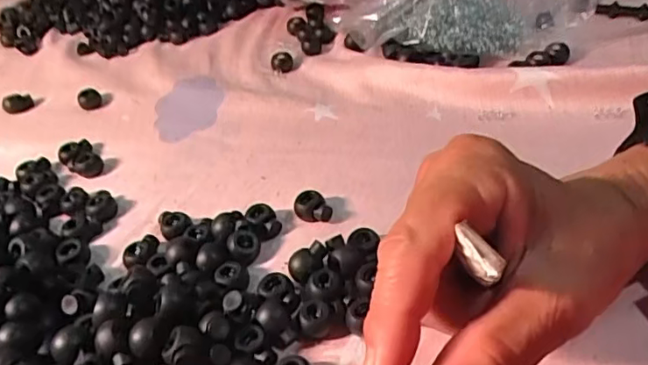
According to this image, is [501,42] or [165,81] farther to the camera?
[165,81]

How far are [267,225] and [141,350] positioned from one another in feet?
0.316

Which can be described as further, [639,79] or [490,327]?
[639,79]

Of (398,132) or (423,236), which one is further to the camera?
(398,132)

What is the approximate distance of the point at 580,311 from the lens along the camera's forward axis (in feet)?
0.581

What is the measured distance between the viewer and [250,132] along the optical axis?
399 mm

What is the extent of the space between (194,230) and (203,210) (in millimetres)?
29

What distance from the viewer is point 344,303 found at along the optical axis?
26.9cm

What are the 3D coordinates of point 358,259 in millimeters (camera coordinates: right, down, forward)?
(18, 39, 285)

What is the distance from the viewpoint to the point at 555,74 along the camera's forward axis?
1.199ft

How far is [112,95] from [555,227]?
381 mm

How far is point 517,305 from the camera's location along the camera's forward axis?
0.176m

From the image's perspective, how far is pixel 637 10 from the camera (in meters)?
0.435

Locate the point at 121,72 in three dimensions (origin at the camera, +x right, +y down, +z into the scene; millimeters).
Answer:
(-174, -94, 496)

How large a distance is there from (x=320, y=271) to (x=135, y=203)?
145mm

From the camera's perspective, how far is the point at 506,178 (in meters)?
0.186

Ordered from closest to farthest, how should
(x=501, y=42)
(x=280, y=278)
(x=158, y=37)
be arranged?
(x=280, y=278) → (x=501, y=42) → (x=158, y=37)

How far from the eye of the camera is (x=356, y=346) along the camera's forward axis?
0.261 meters

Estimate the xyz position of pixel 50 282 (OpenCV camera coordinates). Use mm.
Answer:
(-141, 52, 298)

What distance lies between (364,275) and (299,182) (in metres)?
0.089

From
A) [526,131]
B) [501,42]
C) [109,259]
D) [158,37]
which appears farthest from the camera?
[158,37]

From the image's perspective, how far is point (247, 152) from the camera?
38.1 cm

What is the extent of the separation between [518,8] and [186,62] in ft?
0.898
